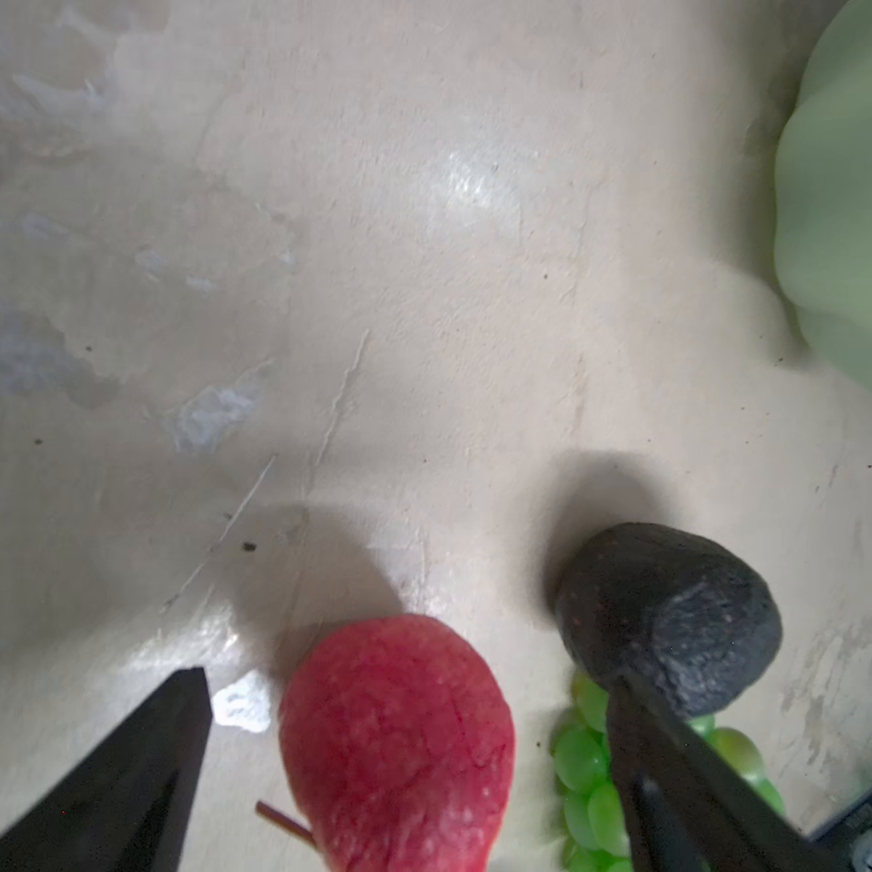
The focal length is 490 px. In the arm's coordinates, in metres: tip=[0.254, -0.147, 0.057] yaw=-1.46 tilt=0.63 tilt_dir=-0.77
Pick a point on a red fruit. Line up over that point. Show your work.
Red fruit: pixel (394, 710)
Where the gripper would land: (364, 660)
Error right in the image: about 0.003 m
Error up in the image: about -0.006 m
Image right, in the arm's axes = (cos(yaw), sin(yaw)) = (cos(-1.46), sin(-1.46)) = (0.111, -0.994)
Image up, in the arm's axes = (-sin(yaw), cos(yaw)) = (0.994, 0.111)
Move = error right * image right + error up * image up = 0.003 * (0.111, -0.994) + (-0.006) * (0.994, 0.111) = (-0.006, -0.004) m
Goal = tip + move = (0.254, -0.147) + (-0.006, -0.004) = (0.248, -0.151) m
Length of the move = sqrt((-0.006)^2 + (-0.004)^2) = 0.007 m
Lined up before moving (within 0.02 m)? 0.007 < 0.02, so yes
